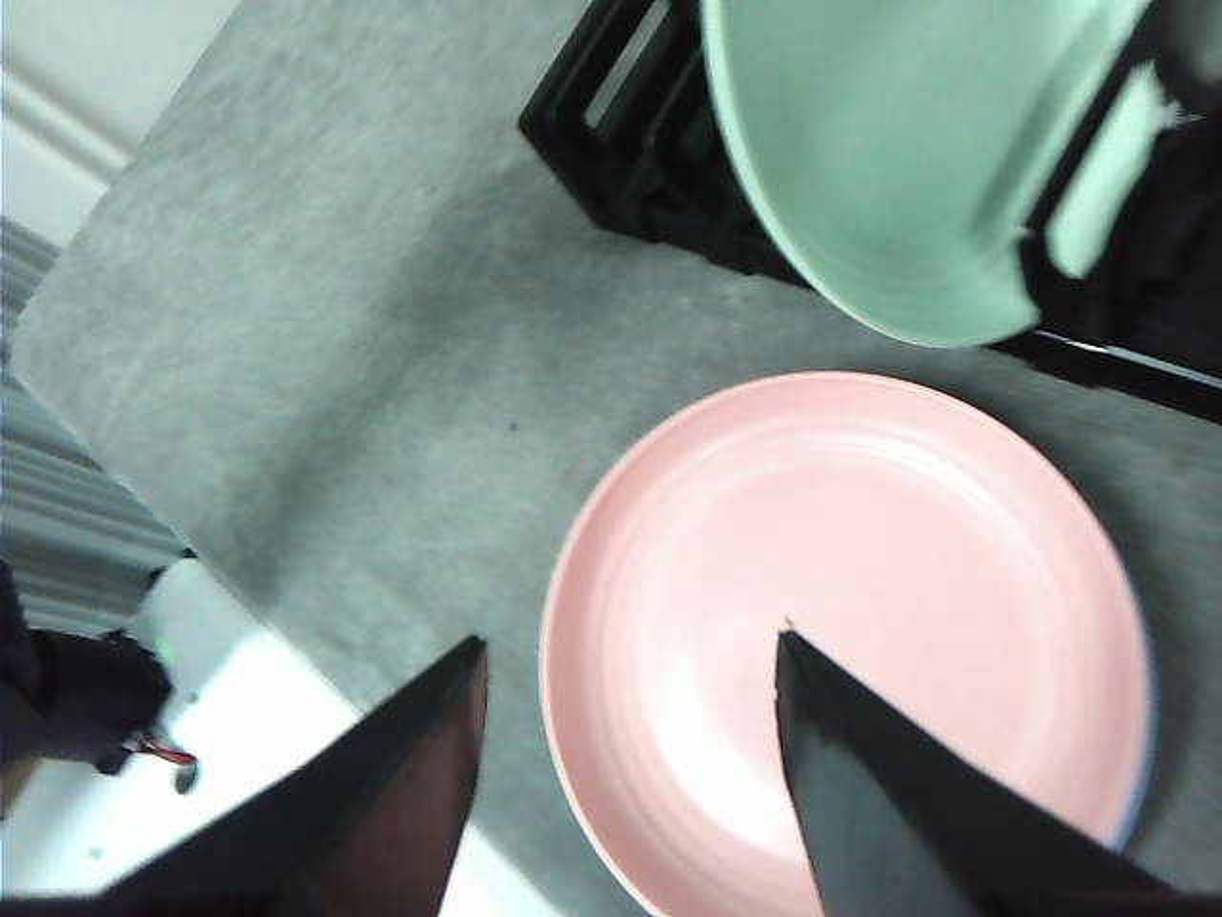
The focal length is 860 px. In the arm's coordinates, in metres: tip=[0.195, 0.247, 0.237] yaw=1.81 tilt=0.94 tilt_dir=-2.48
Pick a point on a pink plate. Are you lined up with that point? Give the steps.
Pink plate: pixel (860, 610)
Spot straight below the gripper: (937, 791)
Offset right in the picture ≈ -0.016 m
Offset up in the picture ≈ 0.062 m
Picture right, in the arm's axes = (cos(yaw), sin(yaw)) = (cos(1.81), sin(1.81)) = (-0.237, 0.972)
Picture up, in the arm's axes = (-sin(yaw), cos(yaw)) = (-0.972, -0.237)
Move = offset right × picture right + offset up × picture up = -0.016 × (-0.237, 0.972) + 0.062 × (-0.972, -0.237) = (-0.056, -0.030) m
New position = tip + move = (0.195, 0.247) + (-0.056, -0.030) = (0.139, 0.217) m
Distance to move = √((-0.056)² + (-0.030)²) = 0.064 m
Lined up (within 0.02 m)? 0.064 ≥ 0.02, so no
